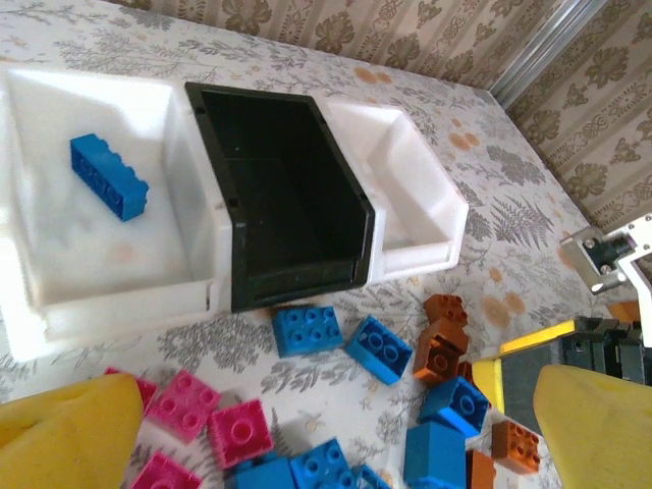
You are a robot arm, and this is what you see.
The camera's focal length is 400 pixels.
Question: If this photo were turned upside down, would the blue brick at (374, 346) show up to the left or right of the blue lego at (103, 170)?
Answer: left

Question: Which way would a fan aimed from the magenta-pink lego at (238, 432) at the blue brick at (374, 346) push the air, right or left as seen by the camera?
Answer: right

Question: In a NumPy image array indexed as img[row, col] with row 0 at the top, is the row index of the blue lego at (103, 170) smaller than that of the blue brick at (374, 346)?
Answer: yes

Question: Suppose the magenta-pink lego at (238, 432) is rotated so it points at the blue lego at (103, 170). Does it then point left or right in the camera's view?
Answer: left

